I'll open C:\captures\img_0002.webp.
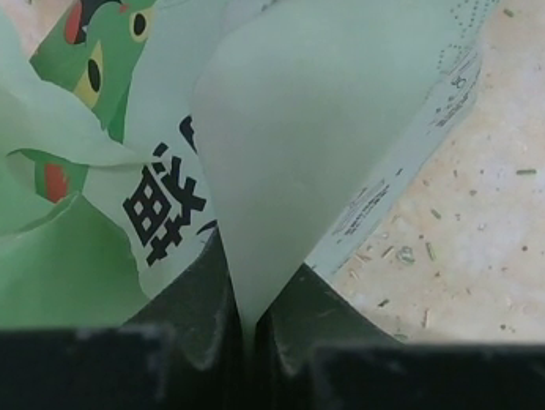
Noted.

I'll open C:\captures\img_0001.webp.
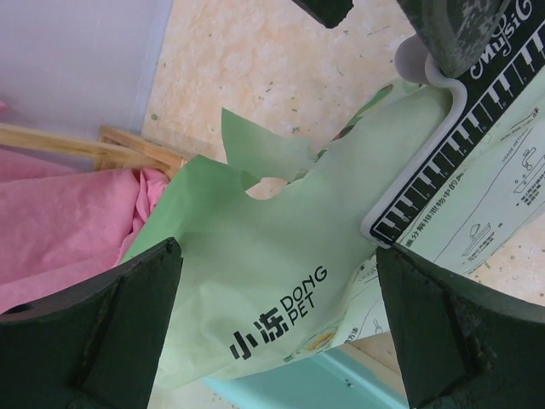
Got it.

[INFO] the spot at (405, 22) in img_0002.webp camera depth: 7.8 cm.
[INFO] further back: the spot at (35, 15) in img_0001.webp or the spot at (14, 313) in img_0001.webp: The spot at (35, 15) in img_0001.webp.
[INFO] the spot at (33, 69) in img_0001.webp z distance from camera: 46.4 cm.
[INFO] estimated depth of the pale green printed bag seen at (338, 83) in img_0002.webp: 7.9 cm.
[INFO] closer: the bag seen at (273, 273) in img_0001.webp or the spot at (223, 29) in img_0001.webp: The bag seen at (273, 273) in img_0001.webp.
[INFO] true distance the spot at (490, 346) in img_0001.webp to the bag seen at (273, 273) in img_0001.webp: 8.3 cm.
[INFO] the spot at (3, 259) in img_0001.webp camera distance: 36.1 cm.
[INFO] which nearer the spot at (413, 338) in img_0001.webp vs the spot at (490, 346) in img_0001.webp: The spot at (490, 346) in img_0001.webp.
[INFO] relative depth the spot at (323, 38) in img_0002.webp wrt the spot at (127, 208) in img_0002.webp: -10.7 cm.
